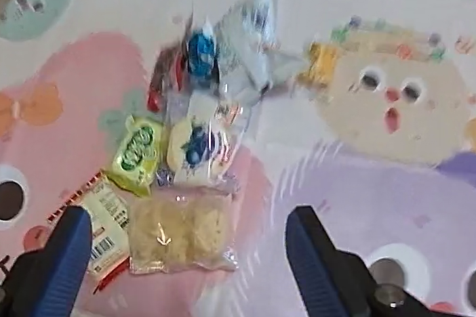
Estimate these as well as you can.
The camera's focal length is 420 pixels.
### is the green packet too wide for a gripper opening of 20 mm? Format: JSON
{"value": true}

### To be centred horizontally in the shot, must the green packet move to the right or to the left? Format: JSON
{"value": "right"}

